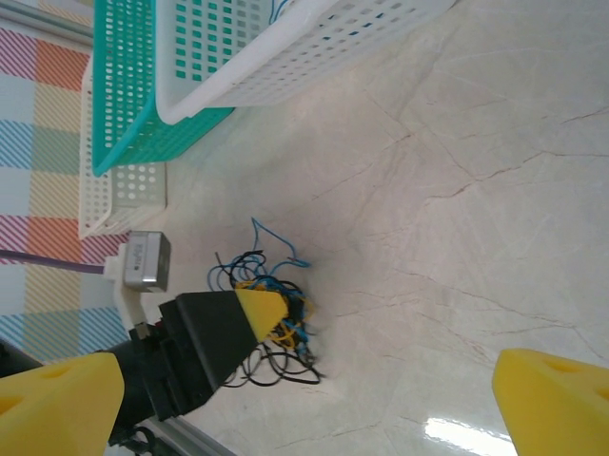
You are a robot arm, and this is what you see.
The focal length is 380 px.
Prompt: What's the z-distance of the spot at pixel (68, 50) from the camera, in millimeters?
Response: Estimated at 753 millimeters.

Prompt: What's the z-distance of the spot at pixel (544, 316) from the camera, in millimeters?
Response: Estimated at 183 millimeters.

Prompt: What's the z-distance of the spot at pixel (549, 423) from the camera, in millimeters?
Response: Estimated at 73 millimeters.

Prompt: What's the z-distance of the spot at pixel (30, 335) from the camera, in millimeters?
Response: Estimated at 654 millimeters.

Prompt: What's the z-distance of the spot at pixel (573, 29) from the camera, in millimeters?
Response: Estimated at 179 millimeters.

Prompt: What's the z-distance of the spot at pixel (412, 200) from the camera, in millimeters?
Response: Estimated at 244 millimeters.

